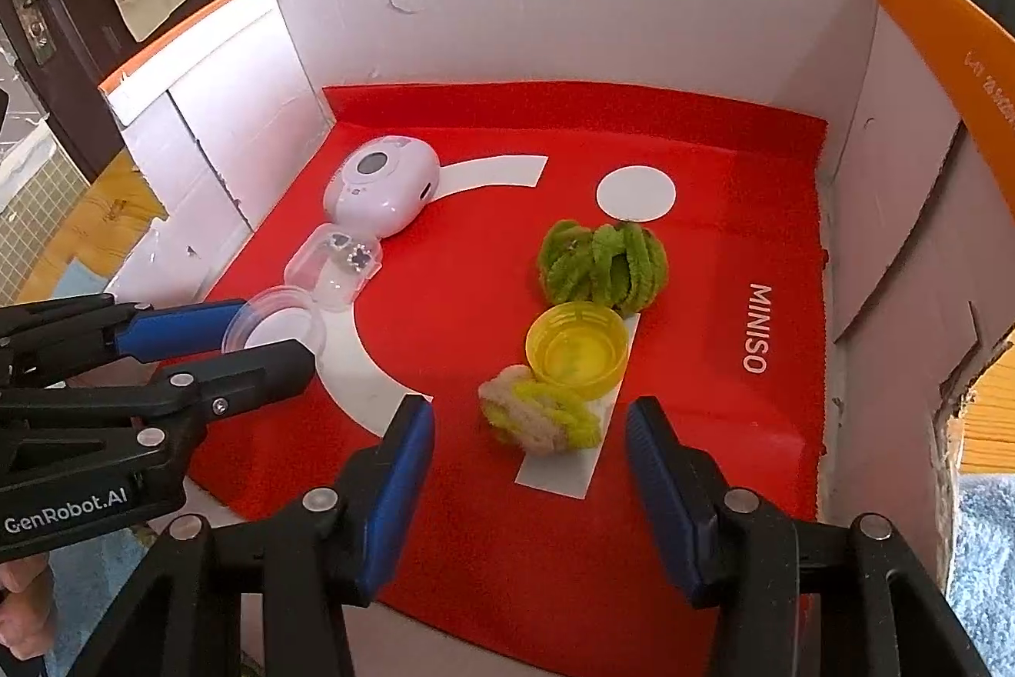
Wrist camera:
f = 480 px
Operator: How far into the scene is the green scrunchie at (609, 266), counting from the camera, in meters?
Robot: It's roughly 0.136 meters from the lens.
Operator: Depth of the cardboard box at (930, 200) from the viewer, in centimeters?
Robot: Depth: 8.5 centimeters.
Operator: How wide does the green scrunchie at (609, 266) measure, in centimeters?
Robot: The green scrunchie at (609, 266): about 2.4 centimeters.
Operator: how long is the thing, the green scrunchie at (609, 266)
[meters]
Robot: Roughly 0.040 meters.
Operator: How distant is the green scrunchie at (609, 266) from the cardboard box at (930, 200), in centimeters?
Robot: Around 9.3 centimeters.
